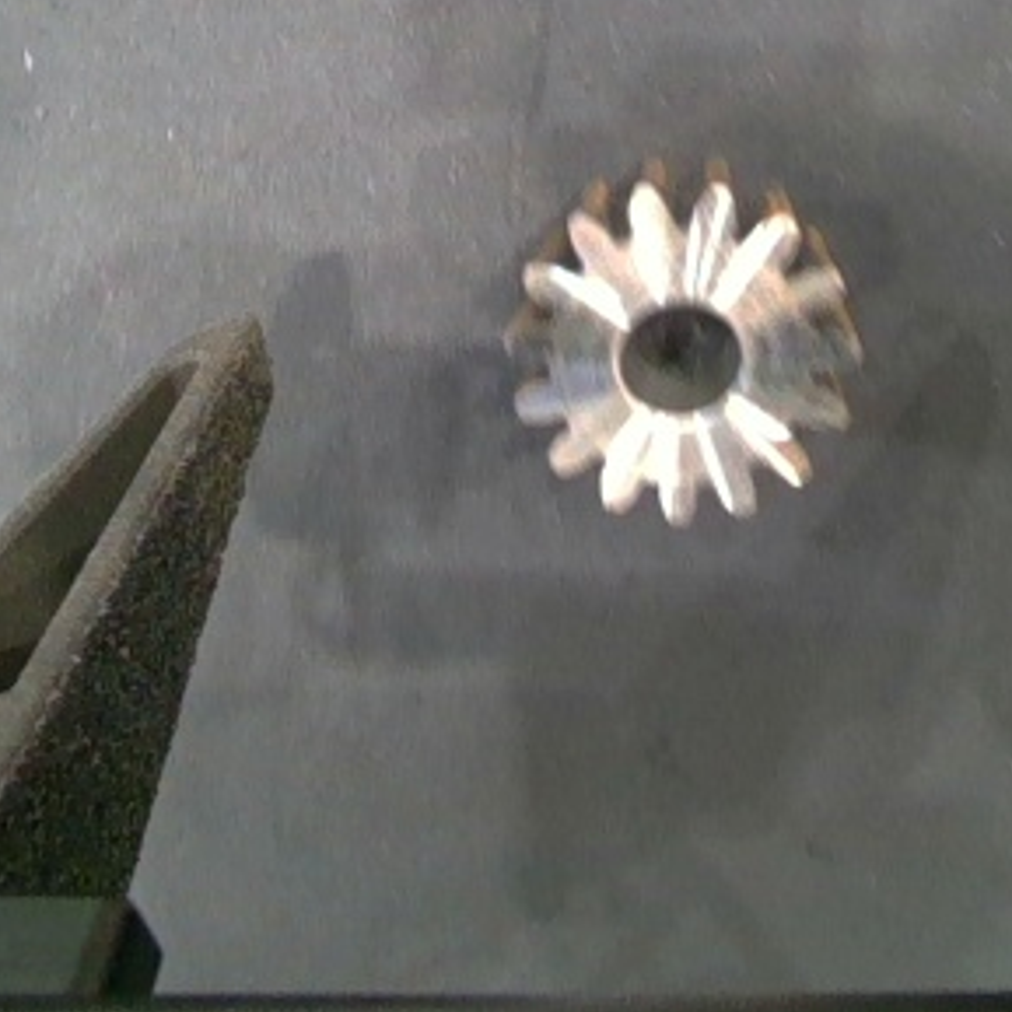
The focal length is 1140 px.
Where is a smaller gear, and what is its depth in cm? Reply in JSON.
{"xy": [681, 341], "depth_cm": 14.1}
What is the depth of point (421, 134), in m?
0.155
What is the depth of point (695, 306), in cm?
13.6
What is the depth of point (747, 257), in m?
0.131
